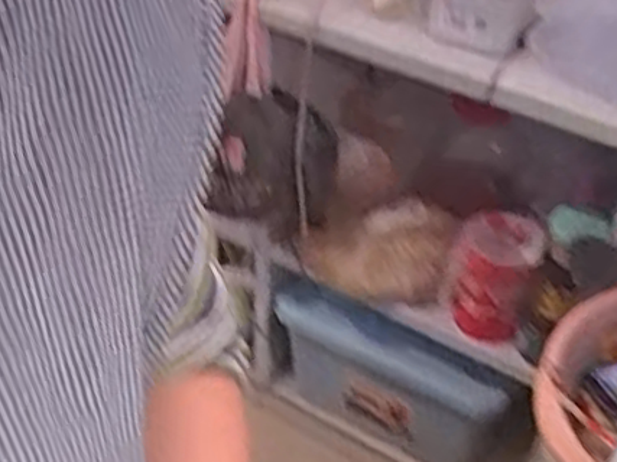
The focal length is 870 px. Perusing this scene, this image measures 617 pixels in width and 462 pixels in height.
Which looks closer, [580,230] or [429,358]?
[580,230]

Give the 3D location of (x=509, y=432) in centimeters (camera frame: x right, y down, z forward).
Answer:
(30.5, 30.6, 132.7)

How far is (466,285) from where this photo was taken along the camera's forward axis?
1188 millimetres

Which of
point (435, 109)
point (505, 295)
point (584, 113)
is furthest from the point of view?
point (435, 109)

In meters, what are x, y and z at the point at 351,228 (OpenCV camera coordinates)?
(0.061, -0.003, 1.228)

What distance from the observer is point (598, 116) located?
909 mm

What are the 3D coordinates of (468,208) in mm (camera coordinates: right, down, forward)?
(244, -34, 1330)

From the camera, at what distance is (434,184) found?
1.399 m

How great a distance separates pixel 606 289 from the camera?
0.956 meters

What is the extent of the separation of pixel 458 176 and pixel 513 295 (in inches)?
10.79

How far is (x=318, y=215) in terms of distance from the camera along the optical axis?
1208mm

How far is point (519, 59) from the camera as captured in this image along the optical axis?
0.960 meters

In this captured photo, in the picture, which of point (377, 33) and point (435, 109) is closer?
point (377, 33)

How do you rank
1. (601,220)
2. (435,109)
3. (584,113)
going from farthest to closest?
1. (435,109)
2. (601,220)
3. (584,113)

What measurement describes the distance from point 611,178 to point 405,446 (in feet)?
2.203

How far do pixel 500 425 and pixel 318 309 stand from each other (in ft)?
1.138

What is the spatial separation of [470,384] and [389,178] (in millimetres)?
347

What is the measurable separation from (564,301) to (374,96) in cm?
46.0

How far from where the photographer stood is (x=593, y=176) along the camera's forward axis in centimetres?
101.0

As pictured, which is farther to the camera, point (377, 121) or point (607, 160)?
point (377, 121)

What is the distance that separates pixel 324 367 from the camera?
1.499 m

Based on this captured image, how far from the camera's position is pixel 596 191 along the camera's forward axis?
3.323ft

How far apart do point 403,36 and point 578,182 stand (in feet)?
0.898
